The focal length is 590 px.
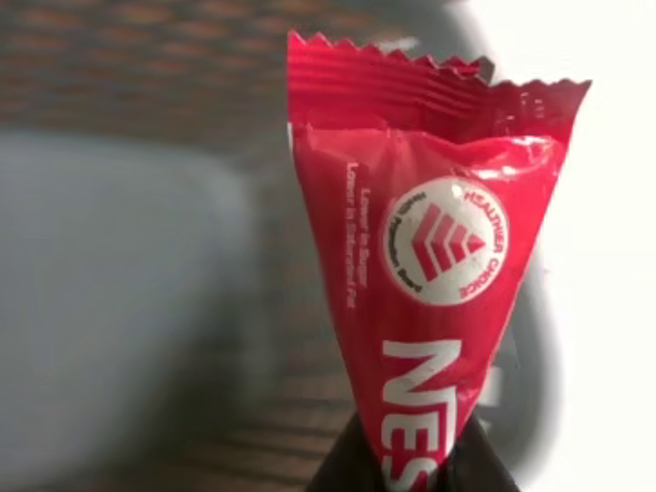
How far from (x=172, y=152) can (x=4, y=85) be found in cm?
14.4

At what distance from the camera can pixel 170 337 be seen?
1.530 feet

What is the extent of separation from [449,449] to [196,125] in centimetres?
43.5

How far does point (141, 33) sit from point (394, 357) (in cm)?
33.4

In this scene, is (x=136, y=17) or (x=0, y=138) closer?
(x=136, y=17)

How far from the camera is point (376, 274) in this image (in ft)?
0.222

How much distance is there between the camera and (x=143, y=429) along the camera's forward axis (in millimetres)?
432

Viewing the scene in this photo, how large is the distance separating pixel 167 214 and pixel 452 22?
0.880 ft

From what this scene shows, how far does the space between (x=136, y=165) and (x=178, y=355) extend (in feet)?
0.498

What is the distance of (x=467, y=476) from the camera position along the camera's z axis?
0.227 ft

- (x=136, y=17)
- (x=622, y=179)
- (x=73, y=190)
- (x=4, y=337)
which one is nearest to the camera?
(x=136, y=17)

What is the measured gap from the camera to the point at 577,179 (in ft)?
1.942

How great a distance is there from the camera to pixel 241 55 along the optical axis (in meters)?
0.391

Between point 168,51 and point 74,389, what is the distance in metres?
0.230

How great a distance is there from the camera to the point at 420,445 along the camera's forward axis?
69mm

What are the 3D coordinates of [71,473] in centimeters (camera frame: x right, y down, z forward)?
(-16.0, 14.3, 39.4)

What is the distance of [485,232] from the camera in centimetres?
6.5

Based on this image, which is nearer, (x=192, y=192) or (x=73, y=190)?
(x=73, y=190)

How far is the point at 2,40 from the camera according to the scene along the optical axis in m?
0.334

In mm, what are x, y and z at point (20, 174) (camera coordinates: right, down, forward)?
(-207, -49, 426)

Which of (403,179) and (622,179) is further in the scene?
(622,179)

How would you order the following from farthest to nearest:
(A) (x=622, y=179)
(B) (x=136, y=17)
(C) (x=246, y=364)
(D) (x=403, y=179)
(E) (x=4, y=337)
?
(A) (x=622, y=179)
(C) (x=246, y=364)
(E) (x=4, y=337)
(B) (x=136, y=17)
(D) (x=403, y=179)

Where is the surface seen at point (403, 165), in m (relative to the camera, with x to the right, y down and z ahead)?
(0.009, -0.009, 0.067)
